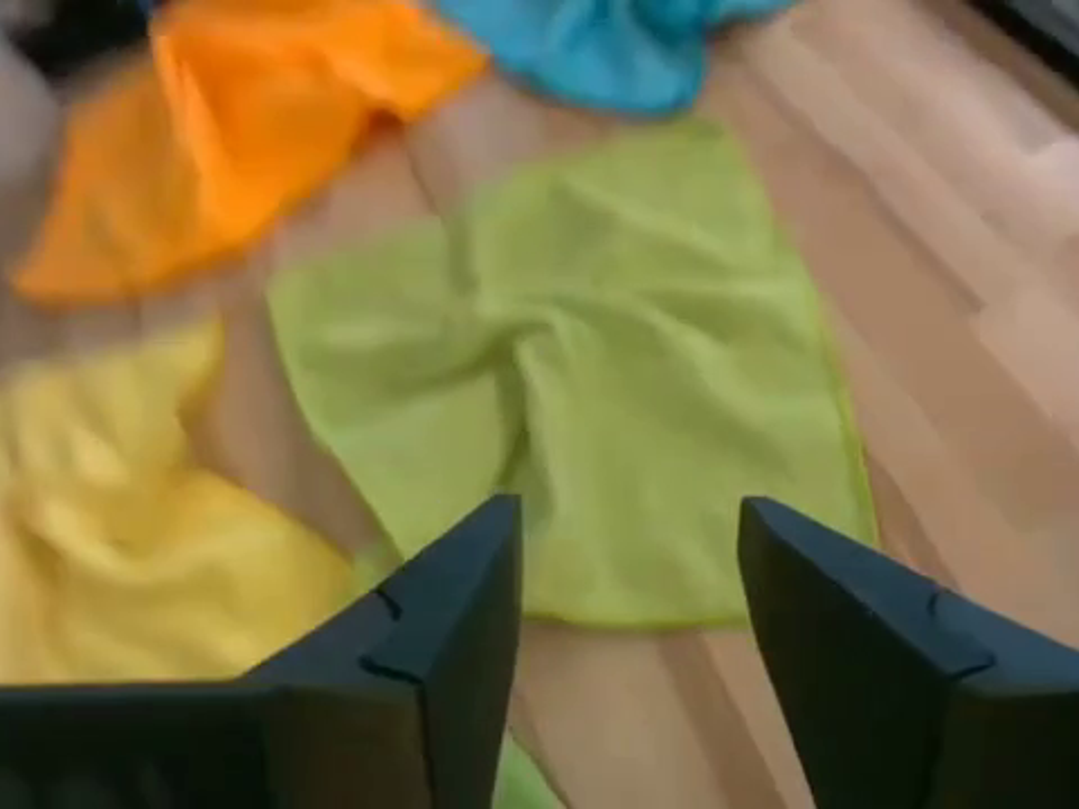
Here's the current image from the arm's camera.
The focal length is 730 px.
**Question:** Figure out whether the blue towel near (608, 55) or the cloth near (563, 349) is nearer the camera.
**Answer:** cloth

